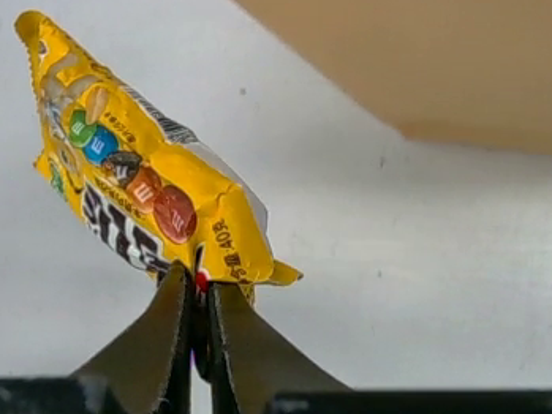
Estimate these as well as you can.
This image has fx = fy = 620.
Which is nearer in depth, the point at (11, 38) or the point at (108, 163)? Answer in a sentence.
That would be the point at (108, 163).
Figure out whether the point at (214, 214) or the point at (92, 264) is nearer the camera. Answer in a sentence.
The nearer one is the point at (214, 214).
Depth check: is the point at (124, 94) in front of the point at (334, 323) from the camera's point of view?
Yes.
